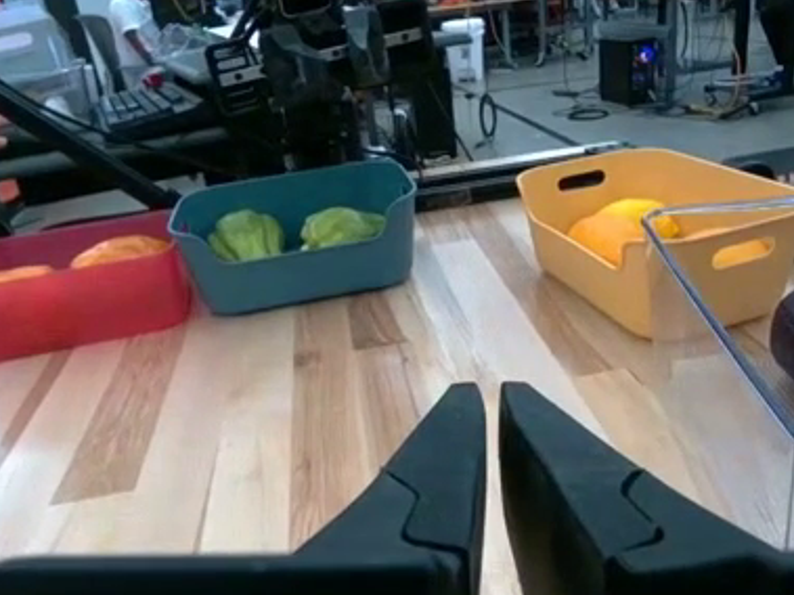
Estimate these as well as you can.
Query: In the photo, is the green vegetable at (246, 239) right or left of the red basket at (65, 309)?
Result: Right
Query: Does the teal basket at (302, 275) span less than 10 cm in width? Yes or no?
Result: No
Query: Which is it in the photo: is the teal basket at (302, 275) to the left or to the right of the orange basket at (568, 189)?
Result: Left
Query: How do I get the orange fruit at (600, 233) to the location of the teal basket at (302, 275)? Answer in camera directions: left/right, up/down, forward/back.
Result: Left by 22.9 cm / down by 2.9 cm / forward by 4.9 cm
